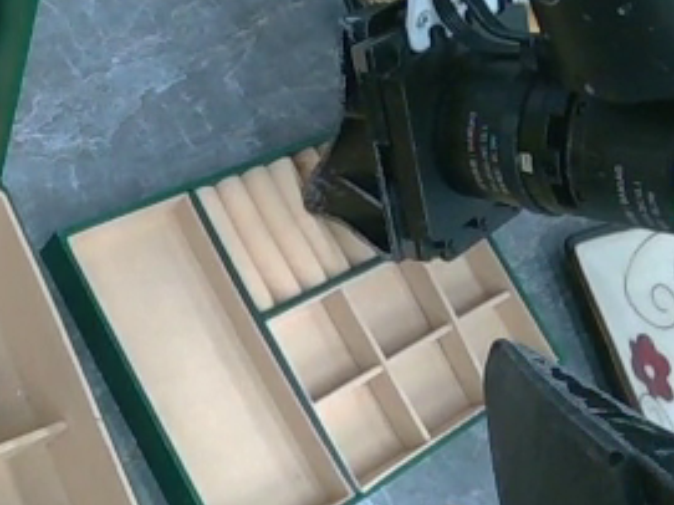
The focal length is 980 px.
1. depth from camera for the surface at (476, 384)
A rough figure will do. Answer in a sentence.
Its depth is about 478 mm.
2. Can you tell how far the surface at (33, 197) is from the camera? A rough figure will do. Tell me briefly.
Around 408 mm.
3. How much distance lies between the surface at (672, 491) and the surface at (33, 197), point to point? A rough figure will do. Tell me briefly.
About 359 mm, straight-line.
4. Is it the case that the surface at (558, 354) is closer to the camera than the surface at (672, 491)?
No
